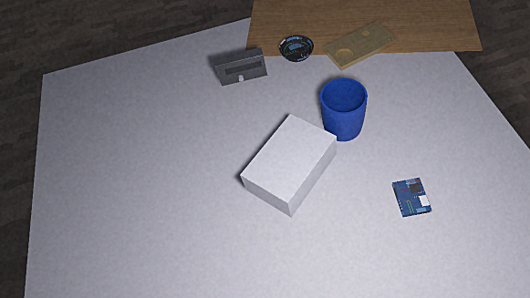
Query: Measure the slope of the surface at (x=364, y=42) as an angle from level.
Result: about 0 deg
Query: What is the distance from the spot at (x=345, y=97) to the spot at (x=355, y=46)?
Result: about 16.0 centimetres
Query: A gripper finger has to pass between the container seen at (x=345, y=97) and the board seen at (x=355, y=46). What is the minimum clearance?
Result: about 9.9 centimetres
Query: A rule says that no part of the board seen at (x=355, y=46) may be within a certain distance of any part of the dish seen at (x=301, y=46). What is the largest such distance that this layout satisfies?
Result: about 1.9 centimetres
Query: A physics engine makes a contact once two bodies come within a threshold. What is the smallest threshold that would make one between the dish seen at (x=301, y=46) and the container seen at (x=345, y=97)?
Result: about 14.0 centimetres
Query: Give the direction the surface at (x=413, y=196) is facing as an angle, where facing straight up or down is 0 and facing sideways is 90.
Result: about 0 deg
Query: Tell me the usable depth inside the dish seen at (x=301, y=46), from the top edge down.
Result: about 1.4 centimetres
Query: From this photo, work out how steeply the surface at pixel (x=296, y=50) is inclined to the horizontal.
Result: about 0 deg
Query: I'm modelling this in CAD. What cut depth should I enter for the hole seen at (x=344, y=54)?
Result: about 0.6 centimetres
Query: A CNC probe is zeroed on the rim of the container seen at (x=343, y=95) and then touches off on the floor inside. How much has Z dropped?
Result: about 8.2 centimetres
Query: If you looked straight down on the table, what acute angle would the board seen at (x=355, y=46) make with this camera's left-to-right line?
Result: about 27 deg
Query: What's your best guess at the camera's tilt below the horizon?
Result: about 56 deg
